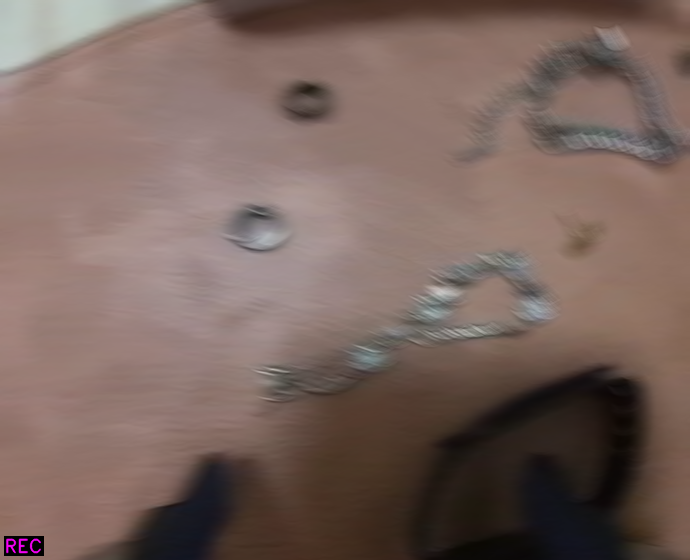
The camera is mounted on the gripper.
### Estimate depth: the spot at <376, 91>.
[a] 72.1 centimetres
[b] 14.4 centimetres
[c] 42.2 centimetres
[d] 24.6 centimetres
b

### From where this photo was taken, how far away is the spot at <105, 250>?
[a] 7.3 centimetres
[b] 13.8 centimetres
b

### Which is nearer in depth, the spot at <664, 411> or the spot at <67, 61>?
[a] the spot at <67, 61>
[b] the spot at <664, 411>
b

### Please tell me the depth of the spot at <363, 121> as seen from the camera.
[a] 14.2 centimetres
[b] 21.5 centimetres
a

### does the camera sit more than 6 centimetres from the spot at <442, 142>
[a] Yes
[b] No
a

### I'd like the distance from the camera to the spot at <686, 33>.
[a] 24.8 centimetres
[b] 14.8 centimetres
b

